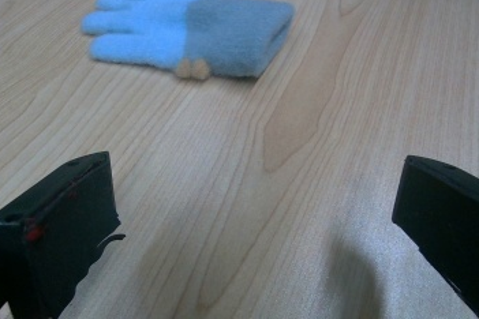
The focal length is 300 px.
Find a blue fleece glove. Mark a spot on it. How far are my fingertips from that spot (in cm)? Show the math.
Where the fingertips would meet: pixel (251, 175), depth: about 11.4 cm
Blue fleece glove: pixel (199, 34), depth: about 16.1 cm
Forward = object depth - fingertip depth = 16.1 - 11.4 = 4.7 cm
Right of the fingertips: about -2.4 cm
Down from the fingertips: about -7.3 cm
Straight-line distance = sqrt(forward^2 + right^2 + down^2) = sqrt(4.7^2 + (-2.4)^2 + (-7.3)^2) = 9.0 cm
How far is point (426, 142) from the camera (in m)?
0.13
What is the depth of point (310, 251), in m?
0.11
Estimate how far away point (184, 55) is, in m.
0.16
